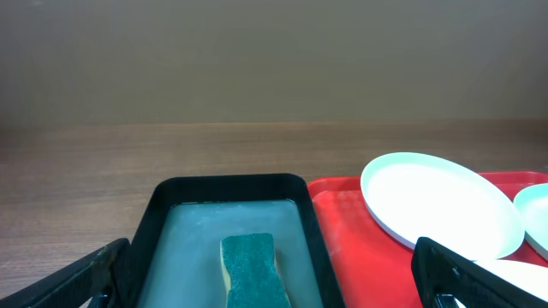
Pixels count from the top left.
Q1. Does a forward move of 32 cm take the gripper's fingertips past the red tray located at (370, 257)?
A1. Yes

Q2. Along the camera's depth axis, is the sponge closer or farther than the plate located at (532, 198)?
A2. Closer

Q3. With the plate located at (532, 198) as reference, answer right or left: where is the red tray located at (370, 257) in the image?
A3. Left

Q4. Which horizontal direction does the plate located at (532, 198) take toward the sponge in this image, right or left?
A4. Left

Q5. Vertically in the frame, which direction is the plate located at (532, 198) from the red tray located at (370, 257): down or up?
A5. Up

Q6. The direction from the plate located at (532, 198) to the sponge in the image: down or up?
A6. Down

